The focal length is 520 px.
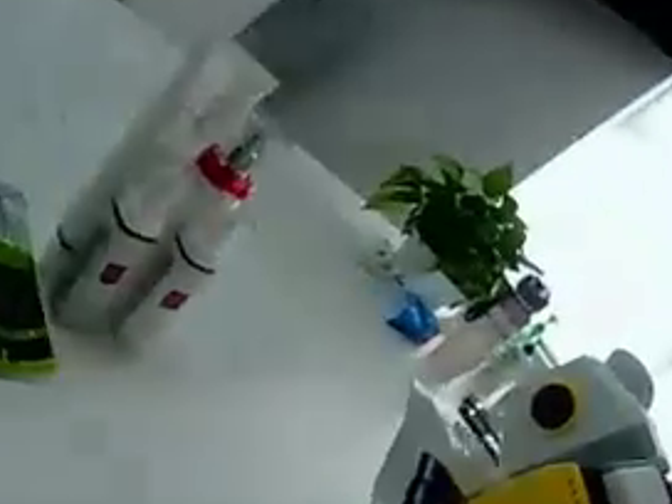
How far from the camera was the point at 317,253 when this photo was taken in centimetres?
86.0

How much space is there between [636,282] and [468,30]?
171.4cm

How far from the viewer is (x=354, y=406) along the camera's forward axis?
552 mm

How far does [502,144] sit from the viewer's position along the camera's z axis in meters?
2.560

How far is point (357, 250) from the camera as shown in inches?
44.82

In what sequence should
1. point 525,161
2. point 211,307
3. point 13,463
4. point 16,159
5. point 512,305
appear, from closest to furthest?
point 13,463
point 16,159
point 211,307
point 512,305
point 525,161

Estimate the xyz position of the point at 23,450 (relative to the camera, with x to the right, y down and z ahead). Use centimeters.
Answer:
(-15.4, 8.3, 20.3)

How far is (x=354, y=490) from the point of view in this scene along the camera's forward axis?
0.419 m

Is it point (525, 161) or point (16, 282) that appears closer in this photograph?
point (16, 282)

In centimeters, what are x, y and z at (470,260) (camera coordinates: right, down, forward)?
(27.9, 1.6, 106.3)

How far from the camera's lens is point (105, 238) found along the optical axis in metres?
0.270

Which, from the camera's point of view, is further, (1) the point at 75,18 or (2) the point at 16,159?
(1) the point at 75,18

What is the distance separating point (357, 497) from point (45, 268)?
0.308 metres

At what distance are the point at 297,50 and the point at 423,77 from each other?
3.008 ft

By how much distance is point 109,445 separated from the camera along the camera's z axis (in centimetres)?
25.2

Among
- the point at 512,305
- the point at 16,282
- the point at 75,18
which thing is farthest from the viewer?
the point at 512,305

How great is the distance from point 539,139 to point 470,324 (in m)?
1.843

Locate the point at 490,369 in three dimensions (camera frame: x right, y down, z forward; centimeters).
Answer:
(38.4, 29.2, 124.1)

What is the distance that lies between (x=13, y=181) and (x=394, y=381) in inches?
22.16

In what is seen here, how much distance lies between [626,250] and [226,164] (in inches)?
93.09

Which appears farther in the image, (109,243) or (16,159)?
(16,159)

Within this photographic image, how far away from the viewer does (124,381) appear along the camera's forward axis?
29.9 centimetres

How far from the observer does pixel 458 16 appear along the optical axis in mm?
2852
